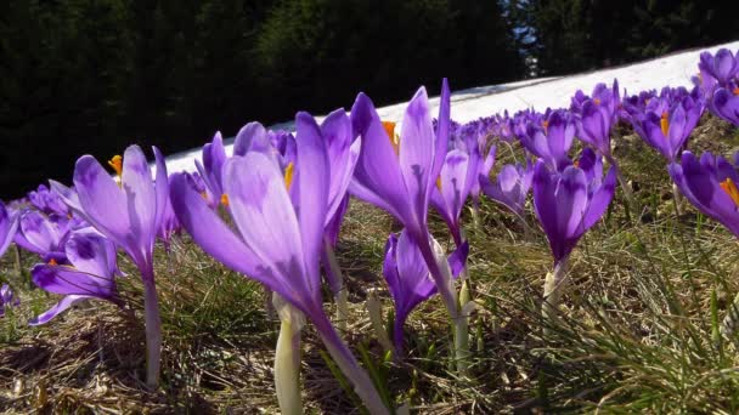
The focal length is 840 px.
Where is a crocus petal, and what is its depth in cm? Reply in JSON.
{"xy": [312, 191], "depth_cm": 24.6}
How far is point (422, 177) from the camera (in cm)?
28.9
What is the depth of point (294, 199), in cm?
25.2
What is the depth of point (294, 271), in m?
0.253
